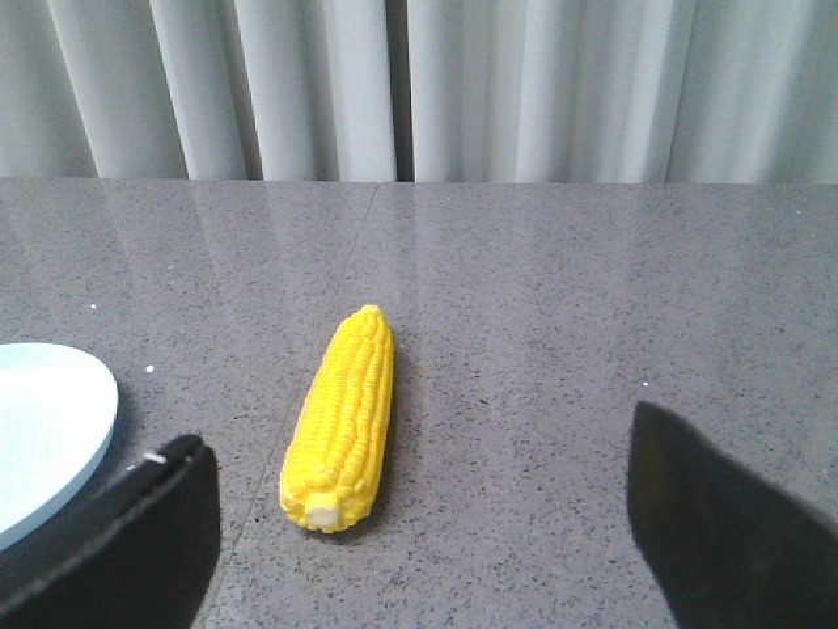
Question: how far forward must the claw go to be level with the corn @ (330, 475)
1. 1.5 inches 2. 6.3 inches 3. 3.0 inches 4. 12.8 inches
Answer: 2

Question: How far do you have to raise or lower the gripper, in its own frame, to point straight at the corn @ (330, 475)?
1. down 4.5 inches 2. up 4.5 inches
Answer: 1

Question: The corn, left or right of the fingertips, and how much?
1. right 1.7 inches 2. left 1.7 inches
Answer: 2

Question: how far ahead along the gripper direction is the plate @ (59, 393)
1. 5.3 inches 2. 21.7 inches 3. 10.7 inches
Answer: 3

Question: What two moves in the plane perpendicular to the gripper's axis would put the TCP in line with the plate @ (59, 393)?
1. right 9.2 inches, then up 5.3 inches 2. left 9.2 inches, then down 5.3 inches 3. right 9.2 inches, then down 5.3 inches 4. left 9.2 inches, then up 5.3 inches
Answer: 2

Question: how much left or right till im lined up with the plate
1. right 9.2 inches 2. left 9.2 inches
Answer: 2

